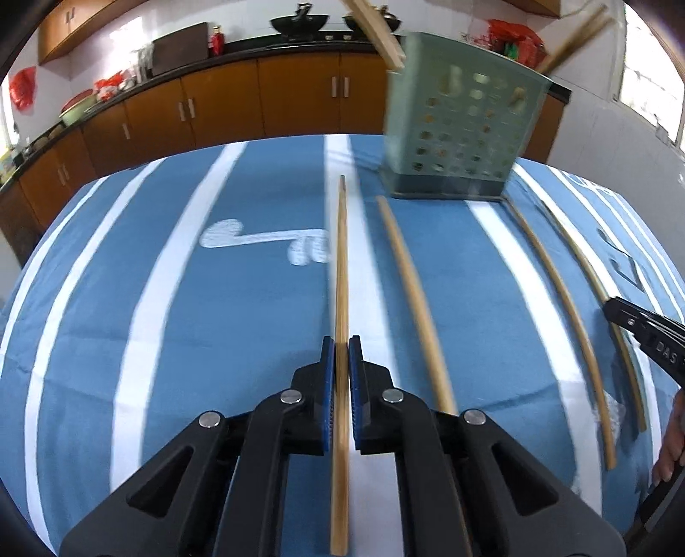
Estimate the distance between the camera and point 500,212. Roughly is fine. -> 0.22 m
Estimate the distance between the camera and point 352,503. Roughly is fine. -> 0.08 m
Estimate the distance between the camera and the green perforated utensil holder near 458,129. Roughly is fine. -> 0.17 m
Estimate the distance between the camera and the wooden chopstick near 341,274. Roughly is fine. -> 0.16 m
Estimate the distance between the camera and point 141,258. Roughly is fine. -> 0.17 m
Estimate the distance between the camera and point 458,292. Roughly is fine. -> 0.16 m
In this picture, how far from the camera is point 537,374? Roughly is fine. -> 0.12 m
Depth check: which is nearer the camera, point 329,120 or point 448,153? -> point 448,153
